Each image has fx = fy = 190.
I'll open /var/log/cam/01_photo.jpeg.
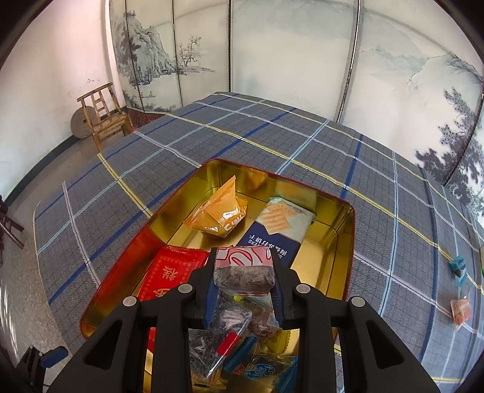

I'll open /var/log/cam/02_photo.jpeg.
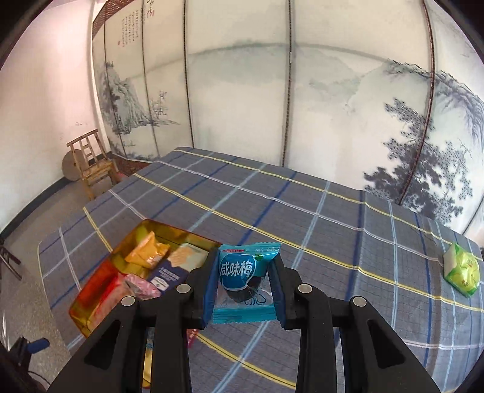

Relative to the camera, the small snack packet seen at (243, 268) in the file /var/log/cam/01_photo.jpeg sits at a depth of 97 mm.
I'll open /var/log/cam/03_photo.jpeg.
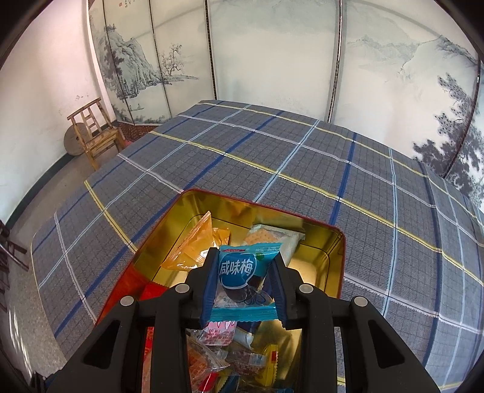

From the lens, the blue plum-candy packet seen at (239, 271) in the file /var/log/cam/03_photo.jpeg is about 106 mm away.
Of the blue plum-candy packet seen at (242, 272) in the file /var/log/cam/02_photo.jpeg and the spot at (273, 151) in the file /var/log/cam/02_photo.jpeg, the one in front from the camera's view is the blue plum-candy packet seen at (242, 272) in the file /var/log/cam/02_photo.jpeg.
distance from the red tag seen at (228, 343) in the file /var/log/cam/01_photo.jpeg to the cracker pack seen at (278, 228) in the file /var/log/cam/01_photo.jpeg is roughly 125 mm
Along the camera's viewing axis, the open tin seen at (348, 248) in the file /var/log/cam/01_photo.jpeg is 151 mm out.
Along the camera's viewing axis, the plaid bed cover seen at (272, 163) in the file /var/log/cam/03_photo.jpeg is 312 mm out.
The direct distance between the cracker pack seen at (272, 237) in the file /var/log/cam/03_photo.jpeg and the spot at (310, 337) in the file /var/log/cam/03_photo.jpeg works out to 147 mm.
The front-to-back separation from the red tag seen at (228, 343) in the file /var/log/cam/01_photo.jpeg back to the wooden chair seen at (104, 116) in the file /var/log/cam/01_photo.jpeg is 1317 mm.
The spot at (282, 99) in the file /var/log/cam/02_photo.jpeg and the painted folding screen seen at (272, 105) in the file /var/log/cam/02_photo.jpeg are 47 mm apart.
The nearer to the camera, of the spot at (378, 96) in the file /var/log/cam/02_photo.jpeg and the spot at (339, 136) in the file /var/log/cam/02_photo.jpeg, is the spot at (378, 96) in the file /var/log/cam/02_photo.jpeg.
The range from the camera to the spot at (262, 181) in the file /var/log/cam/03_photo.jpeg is 284 mm.
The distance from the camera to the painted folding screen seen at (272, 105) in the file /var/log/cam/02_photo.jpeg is 626 mm.
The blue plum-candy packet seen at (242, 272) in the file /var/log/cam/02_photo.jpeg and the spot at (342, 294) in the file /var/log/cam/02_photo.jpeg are 241 mm apart.
